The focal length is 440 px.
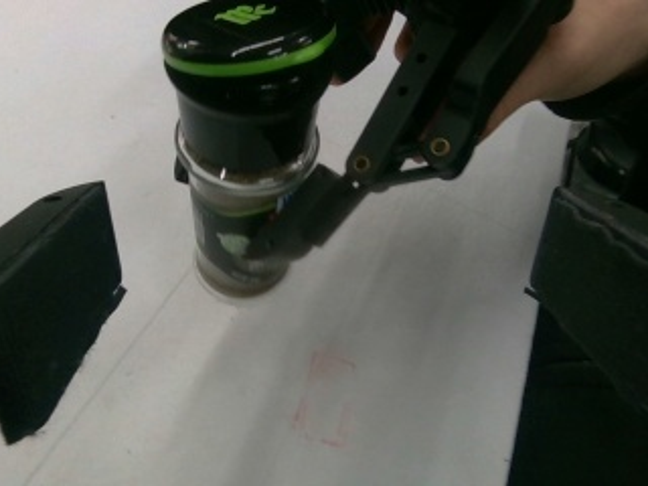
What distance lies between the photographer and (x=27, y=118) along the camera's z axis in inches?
11.12

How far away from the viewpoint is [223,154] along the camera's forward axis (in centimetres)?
11.3

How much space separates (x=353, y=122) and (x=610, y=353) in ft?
0.959

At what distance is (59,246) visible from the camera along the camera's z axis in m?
0.070

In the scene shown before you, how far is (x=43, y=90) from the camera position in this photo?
0.299 m

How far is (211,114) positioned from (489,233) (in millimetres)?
254

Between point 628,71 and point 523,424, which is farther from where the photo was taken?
point 523,424

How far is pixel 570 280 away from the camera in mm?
85

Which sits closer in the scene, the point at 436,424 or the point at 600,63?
the point at 600,63

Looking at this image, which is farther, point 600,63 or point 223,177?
point 600,63

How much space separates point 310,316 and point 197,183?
0.470ft

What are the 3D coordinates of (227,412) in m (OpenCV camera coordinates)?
(-0.048, 0.083, 0.213)

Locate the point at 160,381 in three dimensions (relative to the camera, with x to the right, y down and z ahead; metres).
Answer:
(-0.081, 0.069, 0.214)

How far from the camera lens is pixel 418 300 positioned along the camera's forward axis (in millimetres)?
271

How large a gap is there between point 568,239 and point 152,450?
19.3 cm

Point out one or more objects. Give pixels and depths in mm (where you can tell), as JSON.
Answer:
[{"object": "spice jar", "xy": [246, 152], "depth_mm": 112}, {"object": "black cap", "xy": [246, 47]}]

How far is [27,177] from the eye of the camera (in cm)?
25.9

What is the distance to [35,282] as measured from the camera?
0.209 ft
